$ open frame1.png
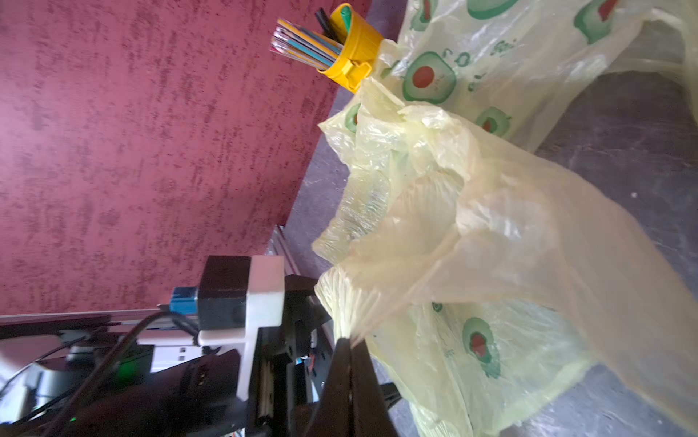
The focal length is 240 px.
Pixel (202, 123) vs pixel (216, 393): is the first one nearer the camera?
no
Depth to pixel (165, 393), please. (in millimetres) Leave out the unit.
172
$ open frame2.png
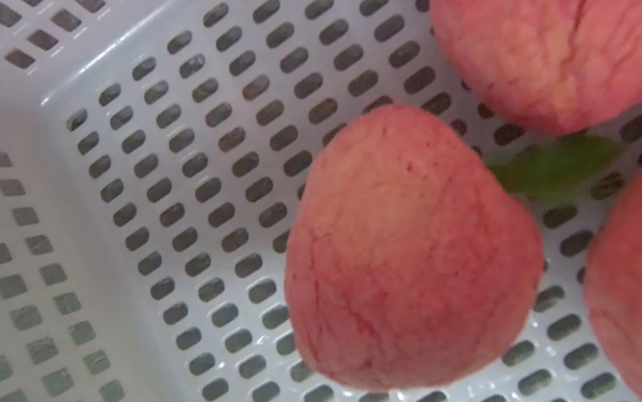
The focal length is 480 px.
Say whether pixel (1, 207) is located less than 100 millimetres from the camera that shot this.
no
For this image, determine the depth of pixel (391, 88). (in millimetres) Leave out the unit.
160
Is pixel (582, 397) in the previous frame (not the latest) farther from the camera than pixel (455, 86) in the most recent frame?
yes
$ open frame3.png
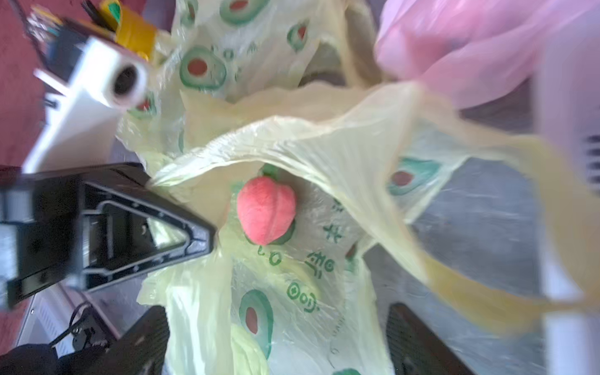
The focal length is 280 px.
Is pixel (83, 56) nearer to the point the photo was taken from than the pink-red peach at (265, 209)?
yes
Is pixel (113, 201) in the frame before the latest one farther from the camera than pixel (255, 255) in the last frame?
no
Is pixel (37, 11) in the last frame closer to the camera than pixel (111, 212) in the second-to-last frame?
no
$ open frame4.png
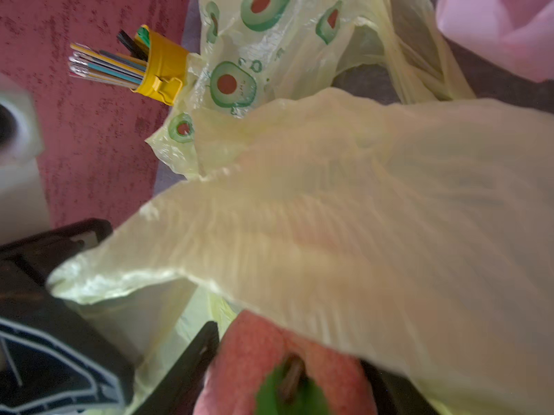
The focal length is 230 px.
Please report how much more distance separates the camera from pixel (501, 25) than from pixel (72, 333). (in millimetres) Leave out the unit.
22
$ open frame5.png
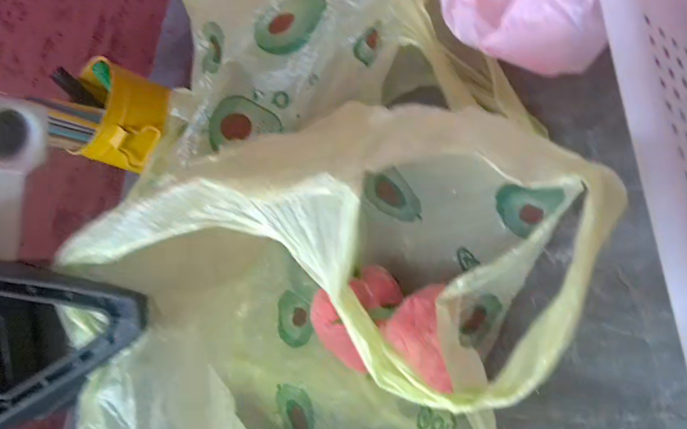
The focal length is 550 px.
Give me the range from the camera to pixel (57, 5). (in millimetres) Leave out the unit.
740
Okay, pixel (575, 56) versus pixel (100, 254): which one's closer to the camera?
pixel (100, 254)
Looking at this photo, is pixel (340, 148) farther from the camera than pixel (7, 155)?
no
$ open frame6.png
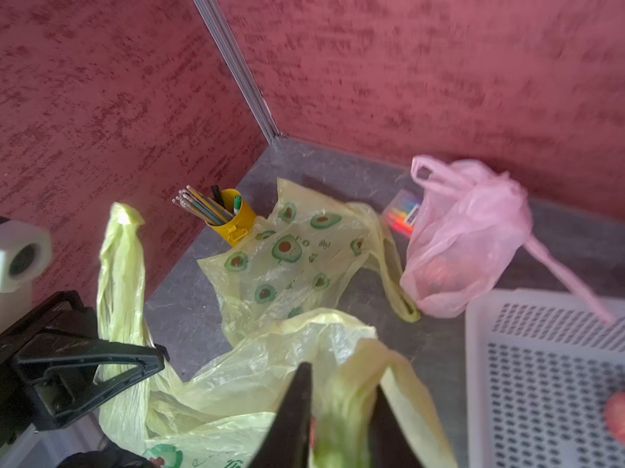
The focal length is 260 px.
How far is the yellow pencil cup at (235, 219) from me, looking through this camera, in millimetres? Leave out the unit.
558
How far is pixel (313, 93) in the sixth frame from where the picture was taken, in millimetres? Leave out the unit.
639
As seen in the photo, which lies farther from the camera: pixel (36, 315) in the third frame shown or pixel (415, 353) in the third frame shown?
pixel (36, 315) in the third frame shown
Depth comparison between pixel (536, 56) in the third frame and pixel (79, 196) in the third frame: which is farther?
pixel (536, 56) in the third frame
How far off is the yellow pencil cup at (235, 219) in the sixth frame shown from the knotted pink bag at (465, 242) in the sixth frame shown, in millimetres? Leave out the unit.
428
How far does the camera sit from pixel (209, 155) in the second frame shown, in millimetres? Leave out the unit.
173
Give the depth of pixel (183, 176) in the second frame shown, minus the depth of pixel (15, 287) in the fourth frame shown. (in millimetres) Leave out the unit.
82
